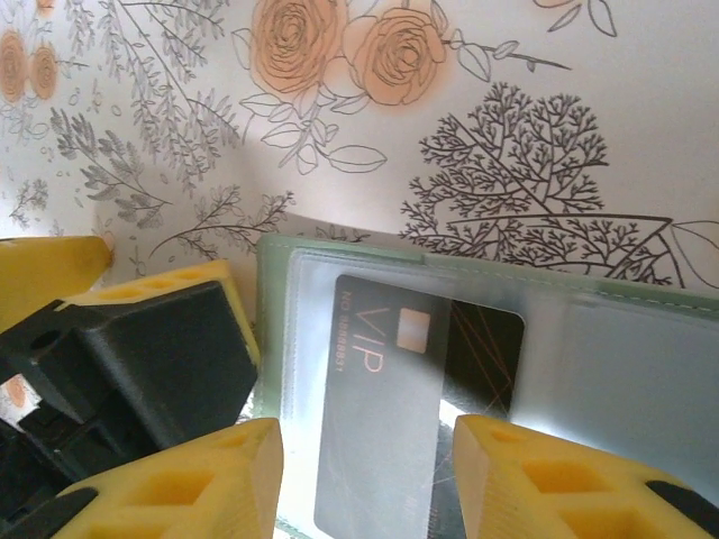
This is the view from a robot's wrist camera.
What is the distance between the camera and the spot at pixel (417, 422) (cm)? That's 12.4 centimeters.
what's the real distance the spot at pixel (45, 371) to the spot at pixel (208, 399)
Report lengths in cm. It comes to 4.3 centimeters.
Along the viewing direction, how far away is the spot at pixel (589, 88) (cm)? 9.8 centimeters, roughly.
Give the depth of the spot at pixel (245, 200) relative to the camera. Report lengths in cm. That's 16.0 centimeters.
Give the depth of the spot at pixel (208, 399) relative to the camera. Report lengths in cm. Looks like 12.3 centimeters.
